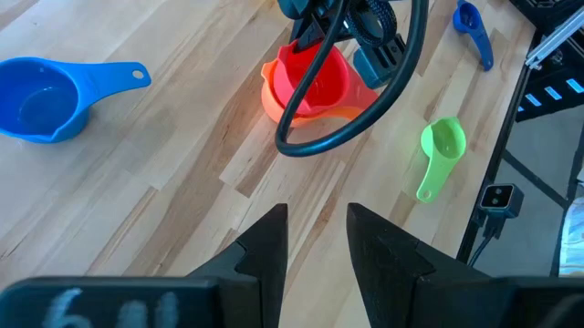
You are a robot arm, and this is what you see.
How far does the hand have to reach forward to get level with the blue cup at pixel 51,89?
about 21.5 cm
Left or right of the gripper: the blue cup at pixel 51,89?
left
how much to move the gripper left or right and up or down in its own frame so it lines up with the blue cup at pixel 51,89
left by 26.2 cm, up by 2.7 cm
